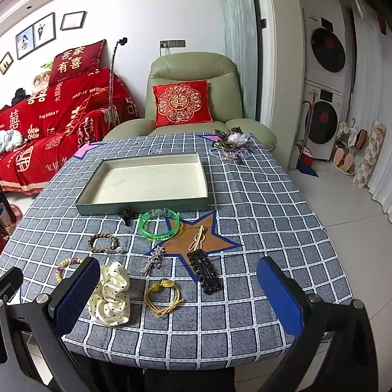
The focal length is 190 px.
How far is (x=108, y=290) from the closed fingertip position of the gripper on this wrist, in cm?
14.7

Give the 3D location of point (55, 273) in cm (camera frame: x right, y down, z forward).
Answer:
(-25.3, 14.0, 24.4)

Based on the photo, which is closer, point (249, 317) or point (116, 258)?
point (249, 317)

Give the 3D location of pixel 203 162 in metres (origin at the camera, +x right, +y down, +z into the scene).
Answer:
(0.022, -0.099, 0.548)

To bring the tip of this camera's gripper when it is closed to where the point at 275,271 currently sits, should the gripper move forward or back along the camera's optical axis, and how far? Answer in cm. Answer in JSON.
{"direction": "back", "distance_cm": 3.8}

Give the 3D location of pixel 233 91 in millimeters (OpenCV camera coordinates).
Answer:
(324, -844, 1306)

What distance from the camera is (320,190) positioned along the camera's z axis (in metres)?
1.424

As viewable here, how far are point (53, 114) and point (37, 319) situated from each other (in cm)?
214.6

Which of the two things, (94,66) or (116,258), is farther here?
(94,66)

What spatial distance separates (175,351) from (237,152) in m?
0.572

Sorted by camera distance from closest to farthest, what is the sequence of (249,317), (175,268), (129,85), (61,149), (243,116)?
(249,317)
(175,268)
(61,149)
(243,116)
(129,85)

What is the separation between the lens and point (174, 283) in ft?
0.814

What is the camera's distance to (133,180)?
0.469 m

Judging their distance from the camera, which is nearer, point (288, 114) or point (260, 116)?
point (288, 114)

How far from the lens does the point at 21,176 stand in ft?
3.599

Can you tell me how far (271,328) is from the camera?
19.5 cm

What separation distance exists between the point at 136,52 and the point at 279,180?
1924 mm

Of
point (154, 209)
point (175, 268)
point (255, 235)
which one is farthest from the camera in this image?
point (154, 209)

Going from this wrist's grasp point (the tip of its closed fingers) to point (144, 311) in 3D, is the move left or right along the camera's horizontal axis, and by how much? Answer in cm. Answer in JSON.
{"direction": "left", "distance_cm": 5.8}

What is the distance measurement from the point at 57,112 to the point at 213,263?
6.760 feet

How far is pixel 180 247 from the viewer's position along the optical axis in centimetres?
31.1

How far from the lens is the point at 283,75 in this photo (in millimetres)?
1046

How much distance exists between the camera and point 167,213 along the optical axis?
37.0 cm

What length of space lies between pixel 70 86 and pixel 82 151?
1.362 m

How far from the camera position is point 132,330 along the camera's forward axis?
0.631 feet

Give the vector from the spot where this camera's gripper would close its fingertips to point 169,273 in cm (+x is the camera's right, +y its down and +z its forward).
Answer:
(-2.8, 7.8, 14.4)

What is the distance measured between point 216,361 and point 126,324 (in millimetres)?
133
